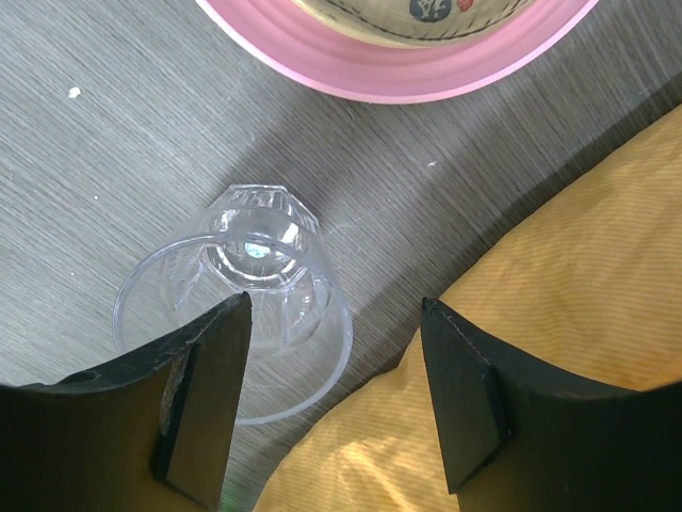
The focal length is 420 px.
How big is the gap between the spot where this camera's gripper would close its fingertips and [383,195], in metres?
0.091

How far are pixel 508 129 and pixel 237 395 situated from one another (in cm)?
17.9

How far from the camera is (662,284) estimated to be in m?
0.151

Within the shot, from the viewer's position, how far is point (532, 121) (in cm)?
21.0

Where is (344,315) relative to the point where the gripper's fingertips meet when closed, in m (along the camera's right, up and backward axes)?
(0.004, -0.005, -0.010)

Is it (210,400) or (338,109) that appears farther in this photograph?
(338,109)

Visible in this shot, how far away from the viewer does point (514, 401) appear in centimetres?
7.0

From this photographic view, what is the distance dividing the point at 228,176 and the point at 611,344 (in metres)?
0.182

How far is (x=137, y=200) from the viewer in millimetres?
213

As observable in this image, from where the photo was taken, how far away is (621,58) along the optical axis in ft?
0.655

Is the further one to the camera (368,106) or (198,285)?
(198,285)

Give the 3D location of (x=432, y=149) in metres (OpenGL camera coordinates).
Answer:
(0.046, 0.054, -0.213)

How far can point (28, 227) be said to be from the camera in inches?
8.47

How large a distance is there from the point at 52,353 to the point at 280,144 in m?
0.191

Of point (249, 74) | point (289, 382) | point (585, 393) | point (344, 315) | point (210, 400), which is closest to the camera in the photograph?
point (585, 393)

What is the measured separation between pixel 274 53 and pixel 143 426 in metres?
0.145

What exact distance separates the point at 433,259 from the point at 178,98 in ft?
0.515

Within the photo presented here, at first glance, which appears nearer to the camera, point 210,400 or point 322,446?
point 210,400

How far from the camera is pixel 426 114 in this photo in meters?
0.205

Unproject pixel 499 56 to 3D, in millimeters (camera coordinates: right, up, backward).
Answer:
(65, 83, -173)

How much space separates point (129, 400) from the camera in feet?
0.209

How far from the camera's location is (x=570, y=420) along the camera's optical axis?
52 mm

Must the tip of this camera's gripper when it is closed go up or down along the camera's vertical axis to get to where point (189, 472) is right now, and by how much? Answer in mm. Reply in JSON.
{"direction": "down", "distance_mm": 28}

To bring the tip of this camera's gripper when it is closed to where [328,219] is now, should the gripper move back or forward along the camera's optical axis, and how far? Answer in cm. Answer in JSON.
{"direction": "forward", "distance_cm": 7.6}

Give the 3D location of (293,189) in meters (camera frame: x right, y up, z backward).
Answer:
(-0.025, 0.034, -0.217)

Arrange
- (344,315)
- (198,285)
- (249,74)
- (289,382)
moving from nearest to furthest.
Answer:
(344,315), (249,74), (198,285), (289,382)

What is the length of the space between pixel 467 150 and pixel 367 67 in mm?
72
